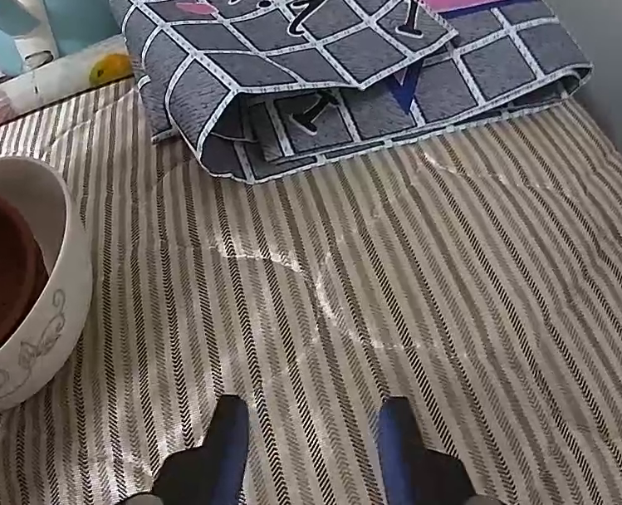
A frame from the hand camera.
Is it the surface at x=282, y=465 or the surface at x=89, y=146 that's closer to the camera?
surface at x=282, y=465

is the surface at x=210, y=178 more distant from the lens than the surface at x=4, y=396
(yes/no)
Yes.

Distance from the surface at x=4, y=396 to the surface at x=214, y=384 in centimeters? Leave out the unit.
8.6

